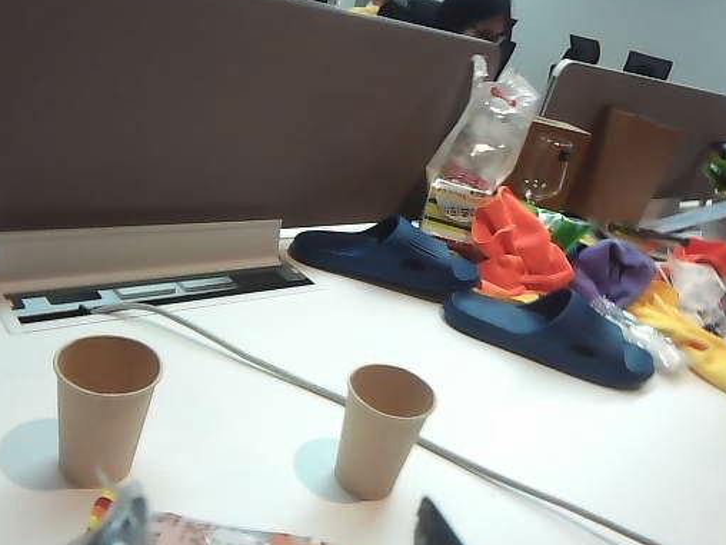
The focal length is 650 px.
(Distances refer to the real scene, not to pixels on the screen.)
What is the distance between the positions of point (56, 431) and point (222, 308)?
27.2 centimetres

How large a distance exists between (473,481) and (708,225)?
1.019 m

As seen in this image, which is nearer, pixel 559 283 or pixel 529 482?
pixel 529 482

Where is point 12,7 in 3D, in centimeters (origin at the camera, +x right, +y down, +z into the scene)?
(-33.4, -25.2, 60.6)

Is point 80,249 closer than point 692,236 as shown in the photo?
Yes

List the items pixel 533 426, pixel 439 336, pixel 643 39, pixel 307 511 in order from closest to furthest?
pixel 307 511
pixel 533 426
pixel 439 336
pixel 643 39

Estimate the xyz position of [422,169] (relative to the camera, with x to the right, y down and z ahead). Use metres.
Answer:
(0.101, -0.175, 1.103)

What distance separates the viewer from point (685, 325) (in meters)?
0.998

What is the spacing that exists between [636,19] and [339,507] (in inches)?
198.94

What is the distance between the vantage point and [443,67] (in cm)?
102.0

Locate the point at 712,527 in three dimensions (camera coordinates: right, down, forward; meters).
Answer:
(0.332, 0.242, 0.636)

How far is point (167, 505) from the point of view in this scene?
0.481m

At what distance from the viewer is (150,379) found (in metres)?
0.480

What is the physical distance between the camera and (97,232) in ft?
2.431

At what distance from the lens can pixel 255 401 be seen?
620 millimetres

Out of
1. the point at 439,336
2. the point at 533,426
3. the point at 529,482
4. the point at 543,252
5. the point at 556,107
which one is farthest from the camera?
the point at 556,107

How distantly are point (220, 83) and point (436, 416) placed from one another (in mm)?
468

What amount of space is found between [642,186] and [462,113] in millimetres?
581

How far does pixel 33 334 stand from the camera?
24.59 inches

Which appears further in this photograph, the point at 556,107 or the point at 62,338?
the point at 556,107

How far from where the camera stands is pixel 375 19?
2.929 ft

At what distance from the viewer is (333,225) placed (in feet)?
3.397

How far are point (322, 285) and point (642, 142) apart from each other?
0.868 meters
